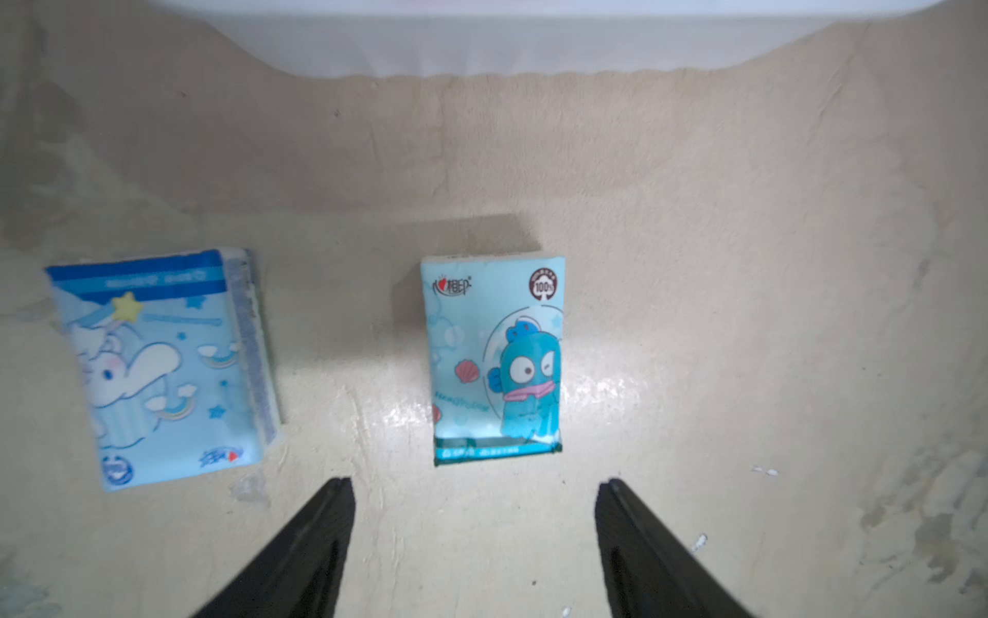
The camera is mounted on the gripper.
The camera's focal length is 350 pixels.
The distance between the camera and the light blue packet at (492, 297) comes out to 11.8 cm.
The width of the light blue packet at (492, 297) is 4.6 cm.
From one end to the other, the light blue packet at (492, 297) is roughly 6.9 cm.
